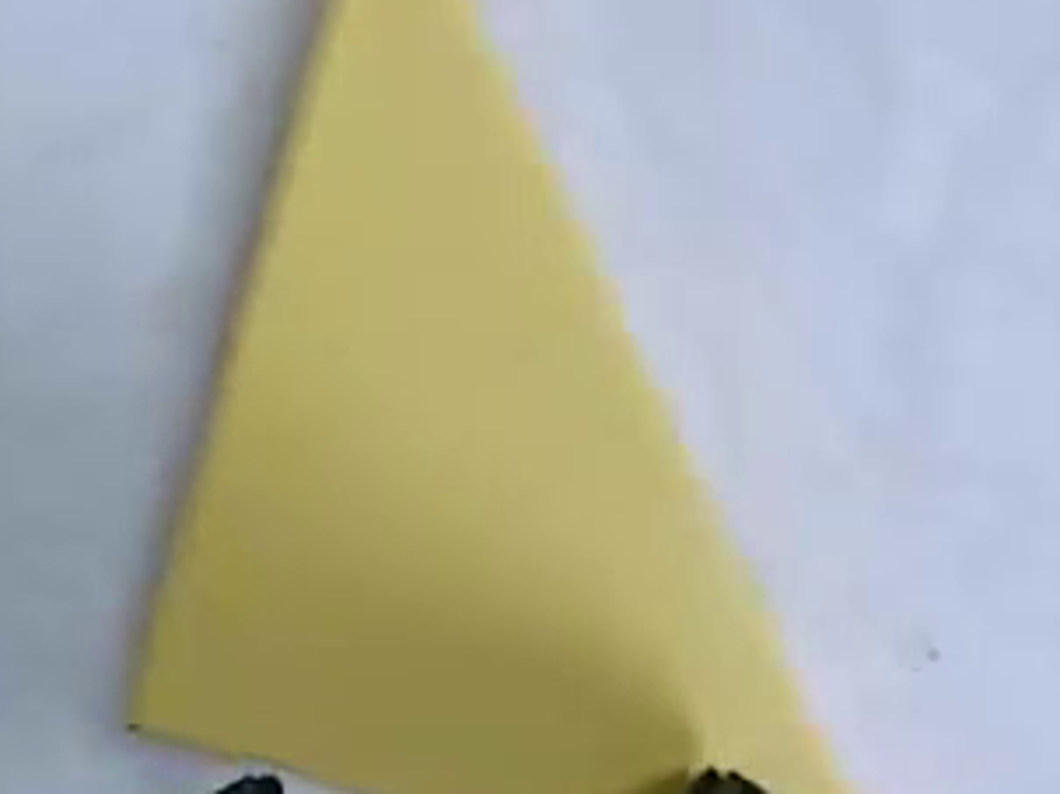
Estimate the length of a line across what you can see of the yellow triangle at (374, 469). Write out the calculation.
Real size ≈ 4.6 cm
Endpoints: (166, 570), (632, 345)
Size in pixels = sqrt((632 - 166)^2 + (570 - 345)^2) = 517 px
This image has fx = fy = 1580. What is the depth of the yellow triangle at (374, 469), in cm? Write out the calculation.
Distance from the camera = focal length * real size / size in pixels = 1580 * 4.6 / 517 = 14.1 cm
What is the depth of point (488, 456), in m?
0.141
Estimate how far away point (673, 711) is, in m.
0.149
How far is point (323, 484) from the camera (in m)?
0.143
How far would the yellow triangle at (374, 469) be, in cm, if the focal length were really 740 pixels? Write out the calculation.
Distance from the camera = focal length * real size / size in pixels = 740 * 4.6 / 517 = 6.6 cm
